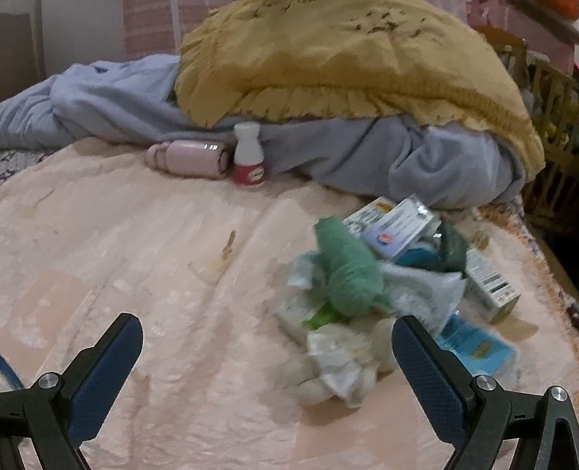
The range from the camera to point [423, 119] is 38.8 centimetres.
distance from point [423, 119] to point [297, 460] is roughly 43.4 centimetres
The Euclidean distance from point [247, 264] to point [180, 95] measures 34.4 centimetres.
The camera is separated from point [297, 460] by 17.7 centimetres.
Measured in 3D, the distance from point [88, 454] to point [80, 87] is 79.9 centimetres.
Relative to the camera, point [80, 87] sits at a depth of 57.8 centimetres.
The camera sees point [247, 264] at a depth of 33.1 centimetres.
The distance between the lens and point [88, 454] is 14.7 centimetres.
